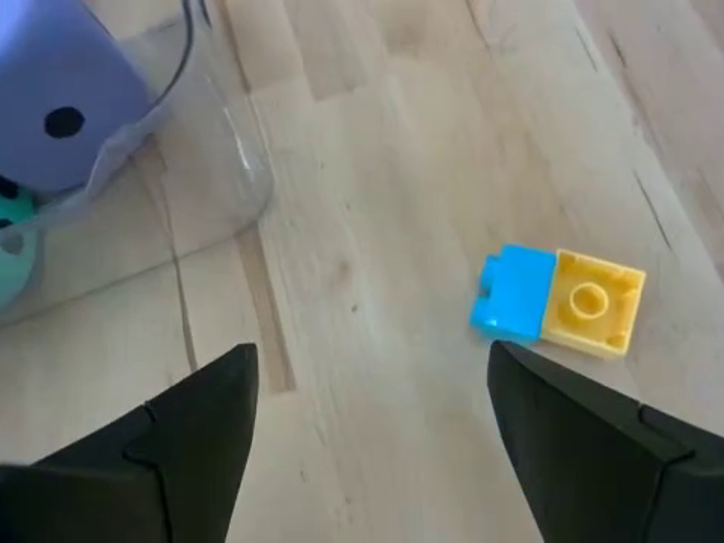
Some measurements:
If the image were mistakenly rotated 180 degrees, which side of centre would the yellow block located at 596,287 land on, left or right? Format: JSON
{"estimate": "left"}

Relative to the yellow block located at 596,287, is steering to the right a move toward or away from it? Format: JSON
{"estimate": "toward"}

